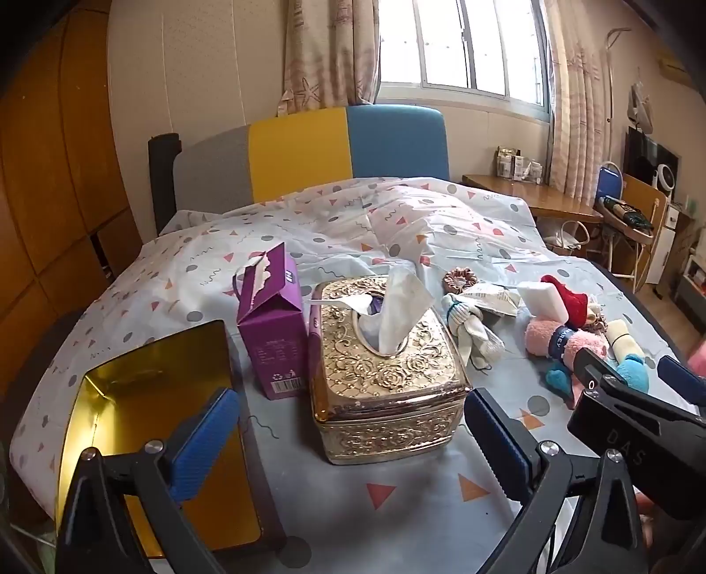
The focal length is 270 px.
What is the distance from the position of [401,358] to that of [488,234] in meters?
0.47

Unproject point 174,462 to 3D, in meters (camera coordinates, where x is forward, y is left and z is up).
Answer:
(0.058, 0.052, -0.045)

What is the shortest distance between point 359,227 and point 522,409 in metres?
0.55

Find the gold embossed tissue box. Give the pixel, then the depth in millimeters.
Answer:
[388,379], 182 millimeters

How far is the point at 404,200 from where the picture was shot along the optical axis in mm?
634

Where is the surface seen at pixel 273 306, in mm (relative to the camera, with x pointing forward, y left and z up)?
(228, 67, 2)

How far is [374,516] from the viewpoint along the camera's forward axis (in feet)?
0.59

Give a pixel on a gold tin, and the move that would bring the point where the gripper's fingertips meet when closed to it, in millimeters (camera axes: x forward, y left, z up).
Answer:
(145, 424), offset (121, 265, -115)

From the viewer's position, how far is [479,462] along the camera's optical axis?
8.03 inches

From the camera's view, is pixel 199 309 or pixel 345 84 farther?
pixel 345 84

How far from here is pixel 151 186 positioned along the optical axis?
928 millimetres

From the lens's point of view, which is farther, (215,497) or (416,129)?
(416,129)

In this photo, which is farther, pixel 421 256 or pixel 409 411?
pixel 421 256

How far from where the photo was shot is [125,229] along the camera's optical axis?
3.453 ft

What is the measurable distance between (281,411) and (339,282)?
155mm

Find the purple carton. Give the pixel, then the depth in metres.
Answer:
[273, 326], 0.227 metres

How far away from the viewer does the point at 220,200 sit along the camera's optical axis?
0.91 m

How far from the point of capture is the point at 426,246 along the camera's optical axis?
0.47 m

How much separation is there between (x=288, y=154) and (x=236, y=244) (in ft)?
1.63

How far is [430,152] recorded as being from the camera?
86.2 cm
